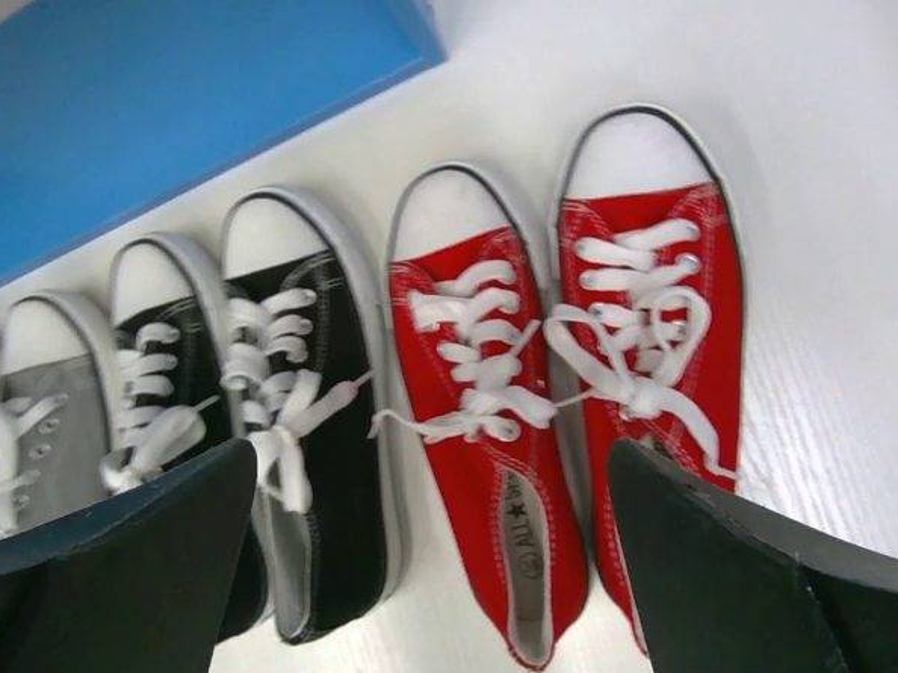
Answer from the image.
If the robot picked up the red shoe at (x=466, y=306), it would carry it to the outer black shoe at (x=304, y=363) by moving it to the left in the frame.
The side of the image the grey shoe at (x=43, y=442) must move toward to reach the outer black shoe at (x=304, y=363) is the right.
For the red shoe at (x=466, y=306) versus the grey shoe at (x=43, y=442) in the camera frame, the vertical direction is up.
